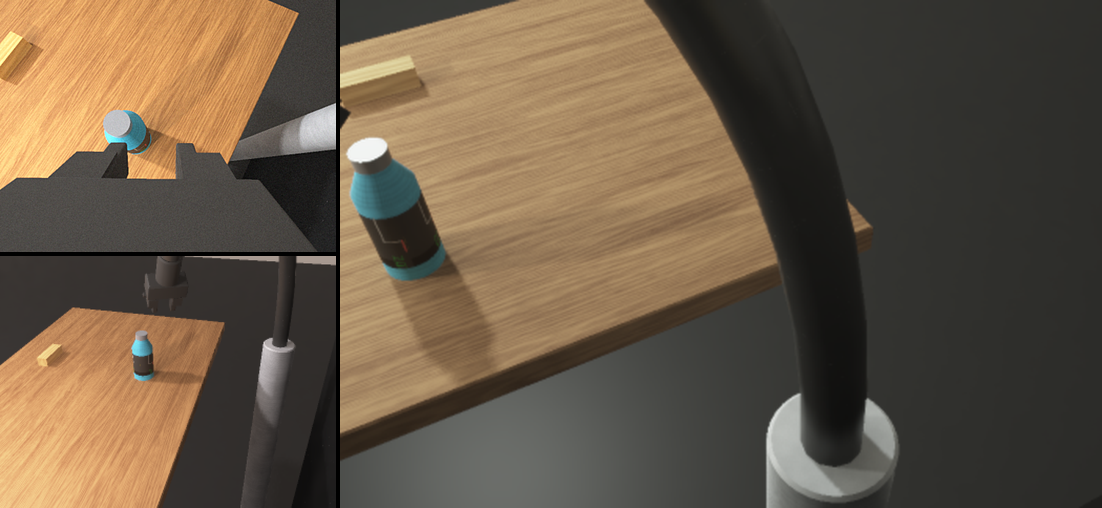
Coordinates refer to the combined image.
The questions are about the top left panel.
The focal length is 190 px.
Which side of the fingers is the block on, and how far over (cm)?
left: 27.3 centimetres
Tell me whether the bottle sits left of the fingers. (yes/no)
yes
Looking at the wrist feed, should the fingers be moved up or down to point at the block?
up
